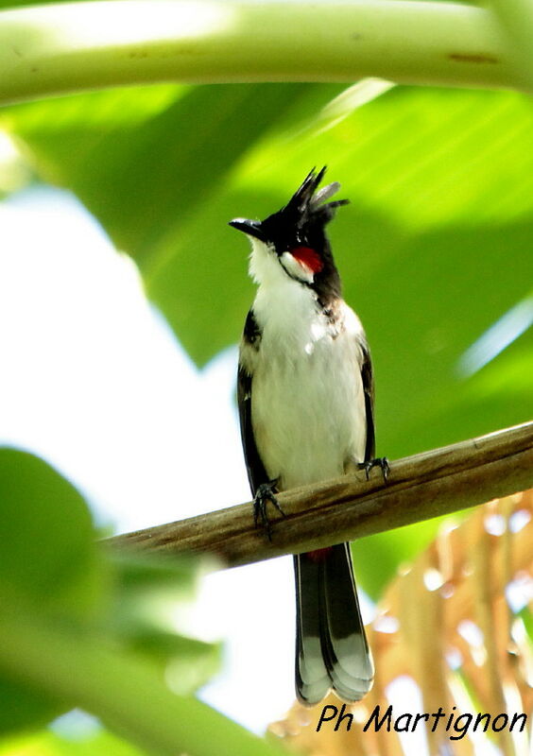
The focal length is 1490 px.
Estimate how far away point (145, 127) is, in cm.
38.3
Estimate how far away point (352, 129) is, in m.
0.410
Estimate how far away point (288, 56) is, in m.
0.278
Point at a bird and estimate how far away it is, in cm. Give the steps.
Position in the image: (309, 420)
Opposite edges: (305, 178), (343, 699)
Span in pixels = √((343 − 305)² + (699 − 178)²) = 522 px
Real span ≈ 19.0 cm
Distance = focal length × real span ÷ span in pixels = 1490 × 19.0 ÷ 522 = 54.2 cm
